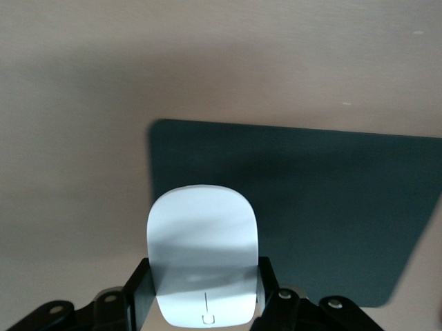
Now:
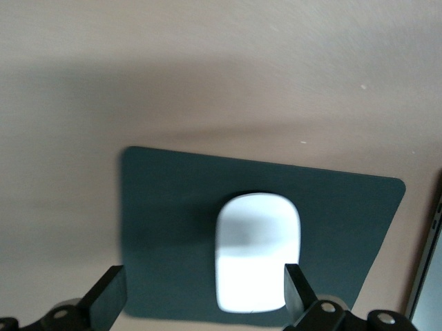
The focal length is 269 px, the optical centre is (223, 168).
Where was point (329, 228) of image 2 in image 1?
[375, 199]
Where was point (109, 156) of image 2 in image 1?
[134, 132]
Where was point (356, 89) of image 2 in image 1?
[409, 35]
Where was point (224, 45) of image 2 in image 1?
out of view
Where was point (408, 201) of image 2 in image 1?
out of view
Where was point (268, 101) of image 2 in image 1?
[304, 57]
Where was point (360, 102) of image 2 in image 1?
[413, 50]
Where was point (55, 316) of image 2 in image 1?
on the gripper
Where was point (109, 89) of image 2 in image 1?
[129, 57]
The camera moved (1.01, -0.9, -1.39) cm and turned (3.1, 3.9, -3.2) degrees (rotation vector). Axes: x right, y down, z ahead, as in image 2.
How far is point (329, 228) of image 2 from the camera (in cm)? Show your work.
In image 1: (375, 199)
Lens distortion: small
Corrected for the turn = (375, 199) rotated by (-3.1, -3.9, 3.2) degrees = (351, 220)
Disparity in x = 351 - 329 = 22 px
Pixels from centre = 351 - 223 = 128 px
Depth = (focal length · move right - pixels from centre · move ahead) / disparity = (269 · 1.01 - 128 · (-1.39)) / 22 = (271.69 - (-177.92)) / 22 = 449.61 / 22 = 20.4 cm
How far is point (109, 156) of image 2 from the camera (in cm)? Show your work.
In image 1: (134, 132)
Lens distortion: small
Corrected for the turn = (134, 132) rotated by (-3.1, -3.9, 3.2) degrees = (116, 140)
Disparity in y = 140 - 156 = -16 px
Pixels from centre = 140 - 168 = -28 px
Depth = (focal length · move down - pixels from centre · move ahead) / disparity = (269 · (-0.9) - (-28) · (-1.39)) / (-16) = (-242.1 - 38.92) / (-16) = -281.02 / (-16) = 17.6 cm
